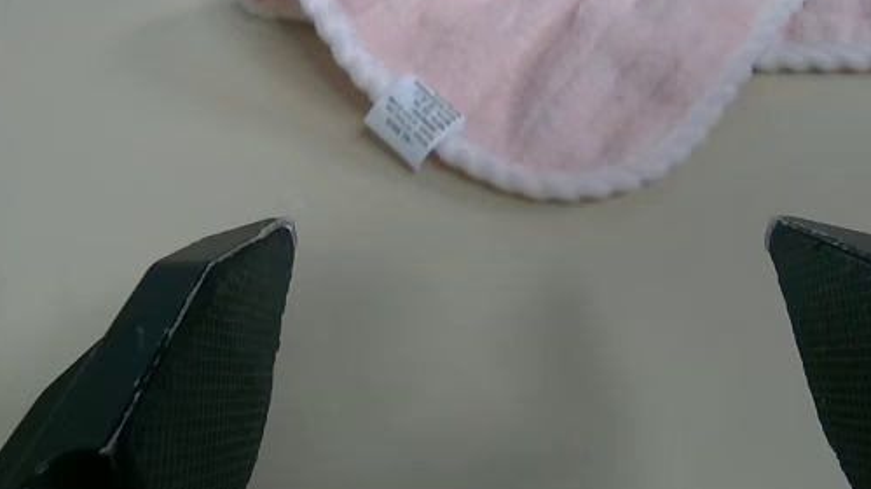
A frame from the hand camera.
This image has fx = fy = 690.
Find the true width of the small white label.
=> 0.9 in
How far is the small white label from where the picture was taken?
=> 8.4 in
